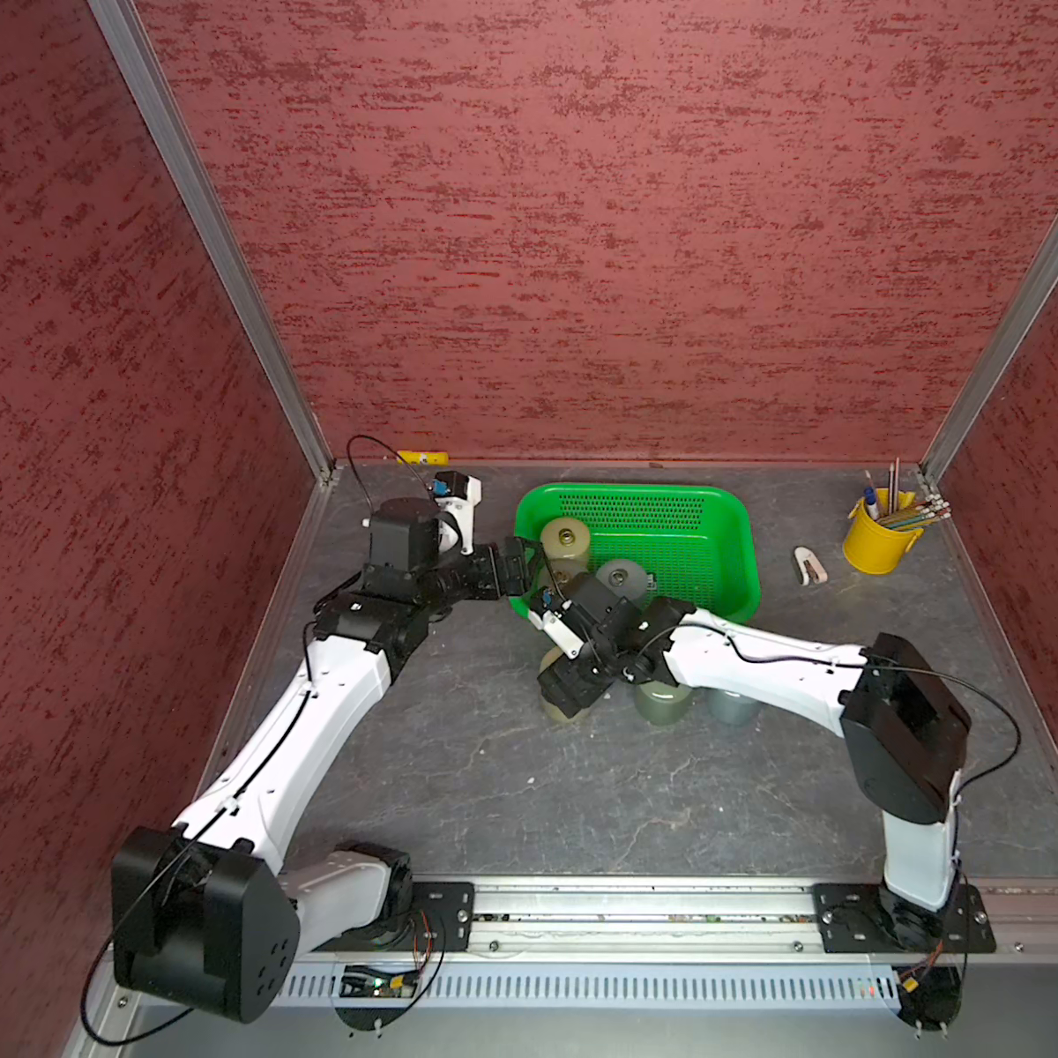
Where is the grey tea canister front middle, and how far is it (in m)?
(633, 579), 0.953 m
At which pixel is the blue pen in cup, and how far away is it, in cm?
(870, 497), 103.2 cm
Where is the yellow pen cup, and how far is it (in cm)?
(876, 544), 102.6 cm
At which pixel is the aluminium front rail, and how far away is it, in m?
(648, 923), 0.768 m
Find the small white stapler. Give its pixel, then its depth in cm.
(804, 557), 107.3 cm
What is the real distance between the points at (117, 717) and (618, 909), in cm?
63.3
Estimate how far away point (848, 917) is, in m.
0.75
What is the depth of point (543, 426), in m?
1.20
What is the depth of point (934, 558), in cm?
110.4
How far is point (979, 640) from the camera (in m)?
1.01
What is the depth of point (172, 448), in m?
0.83
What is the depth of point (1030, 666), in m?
1.00
